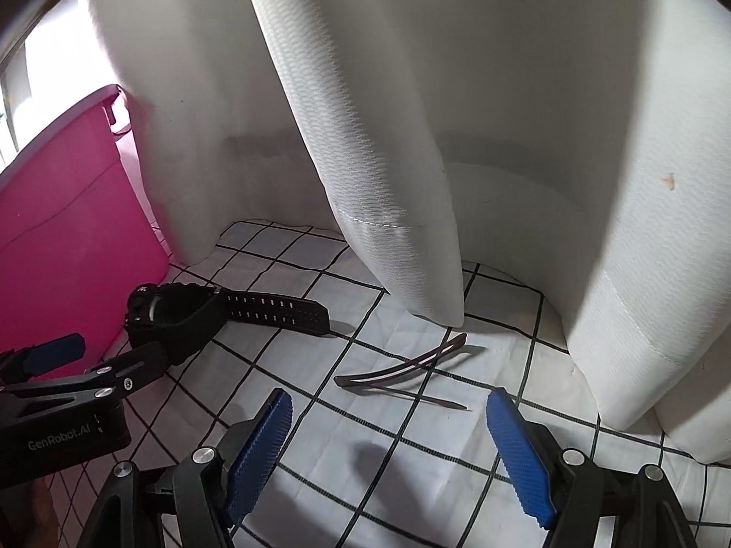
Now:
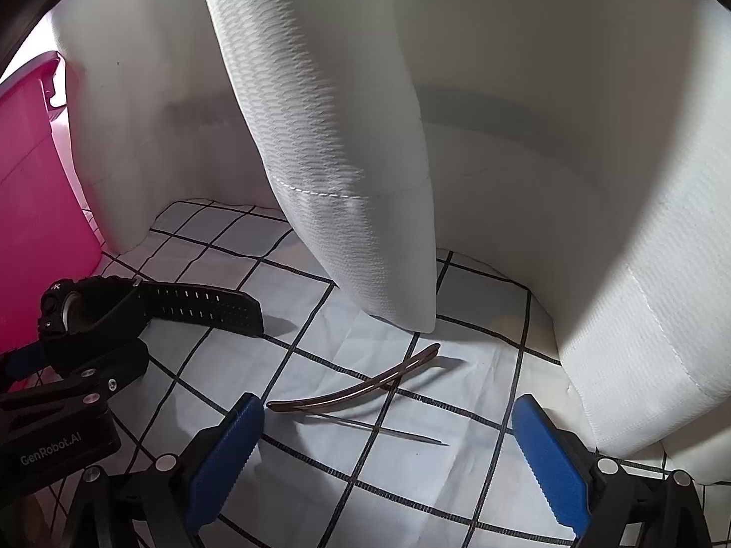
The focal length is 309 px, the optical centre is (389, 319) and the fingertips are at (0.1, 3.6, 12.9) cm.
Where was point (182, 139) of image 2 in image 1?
[242, 168]
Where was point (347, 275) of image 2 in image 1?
[396, 283]
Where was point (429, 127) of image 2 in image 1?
[452, 166]
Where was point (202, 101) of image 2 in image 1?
[261, 136]
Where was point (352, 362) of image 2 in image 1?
[399, 349]
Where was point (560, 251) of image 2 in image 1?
[561, 260]
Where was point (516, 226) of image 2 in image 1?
[526, 242]
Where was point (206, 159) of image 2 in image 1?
[267, 186]
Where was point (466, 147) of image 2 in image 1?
[482, 181]
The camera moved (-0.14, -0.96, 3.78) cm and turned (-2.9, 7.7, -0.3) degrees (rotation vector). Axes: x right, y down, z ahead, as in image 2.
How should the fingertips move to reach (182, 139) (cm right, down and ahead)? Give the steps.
Same point in image 1: (242, 168)
Lens distortion: too large to triangulate
Depth by eye ≈ 15.9 cm
Right of the camera ≈ -15.3 cm
Down from the camera ≈ -13.3 cm
From the fingertips = (right, down, depth) − fingertips = (-15.3, -13.3, 15.9) − (0.1, 3.6, 12.9) = (-15.4, -16.9, 3.0) cm
Between the fingers? no
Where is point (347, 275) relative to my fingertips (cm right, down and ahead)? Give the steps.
Same point in image 1: (396, 283)
Lens distortion: small
Without the rotation = (396, 283) rotated by (2.9, -7.7, 0.3) degrees = (354, 267)
Shift in y = 267 − 275 = -8 px, too small to triangulate
Depth by eye ≈ 11.1 cm
Right of the camera = (x − centre x) × depth / focal length = (347 − 389) × 11.1 / 309 = -1.5 cm
Down from the camera = (y − centre y) × depth / focal length = (275 − 319) × 11.1 / 309 = -1.6 cm
From the fingertips = (right, down, depth) − fingertips = (-1.5, -1.6, 11.1) − (0.1, 3.6, 12.9) = (-1.6, -5.2, -1.8) cm
Between the fingers? no
